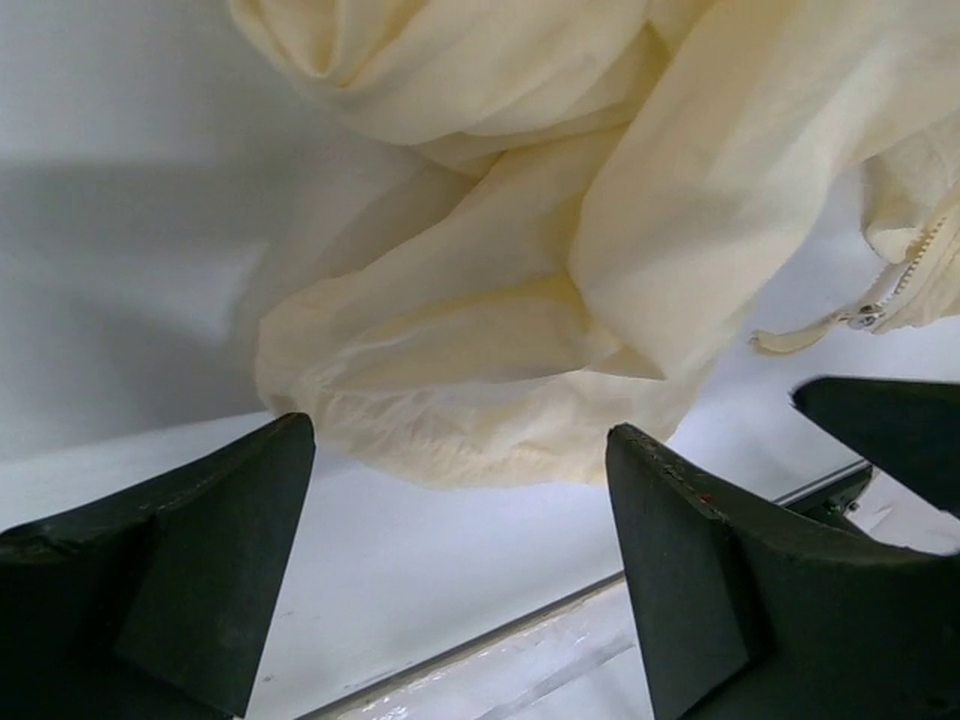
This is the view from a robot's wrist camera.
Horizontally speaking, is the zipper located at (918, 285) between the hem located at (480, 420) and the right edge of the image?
Yes.
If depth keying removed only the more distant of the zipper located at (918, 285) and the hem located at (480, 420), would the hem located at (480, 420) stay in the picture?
Yes.
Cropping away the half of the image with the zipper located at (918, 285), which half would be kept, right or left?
Left.
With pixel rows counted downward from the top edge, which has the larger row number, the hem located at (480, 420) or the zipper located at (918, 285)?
The hem.
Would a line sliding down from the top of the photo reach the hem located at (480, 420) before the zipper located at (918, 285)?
No.
